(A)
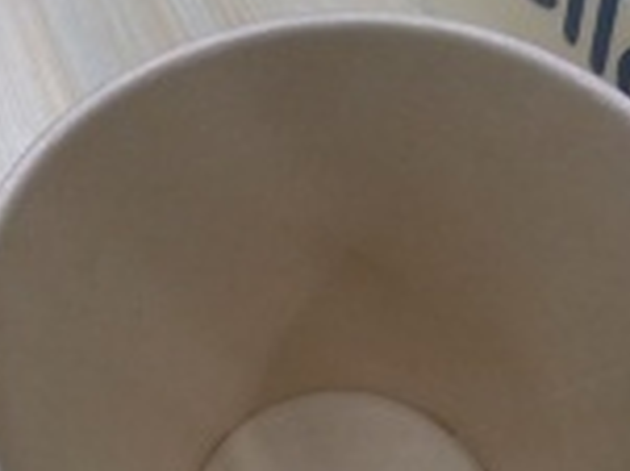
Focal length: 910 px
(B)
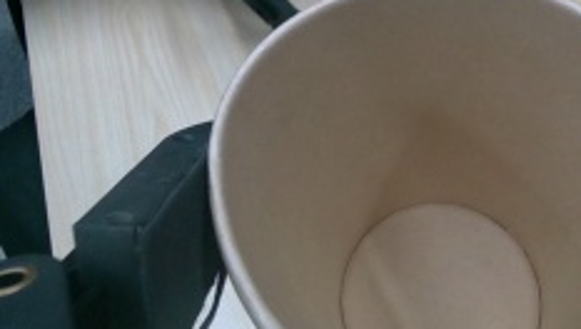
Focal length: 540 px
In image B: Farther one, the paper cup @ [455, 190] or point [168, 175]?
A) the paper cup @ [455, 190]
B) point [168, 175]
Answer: A
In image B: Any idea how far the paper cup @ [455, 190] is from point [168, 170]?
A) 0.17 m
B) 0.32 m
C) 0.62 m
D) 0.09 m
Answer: D
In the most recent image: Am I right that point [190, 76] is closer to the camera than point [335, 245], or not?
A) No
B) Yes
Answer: A
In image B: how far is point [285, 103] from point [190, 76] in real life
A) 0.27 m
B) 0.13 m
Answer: A
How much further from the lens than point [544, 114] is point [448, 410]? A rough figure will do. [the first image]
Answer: 0.06 m
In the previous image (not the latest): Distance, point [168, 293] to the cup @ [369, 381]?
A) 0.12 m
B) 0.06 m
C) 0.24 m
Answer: B
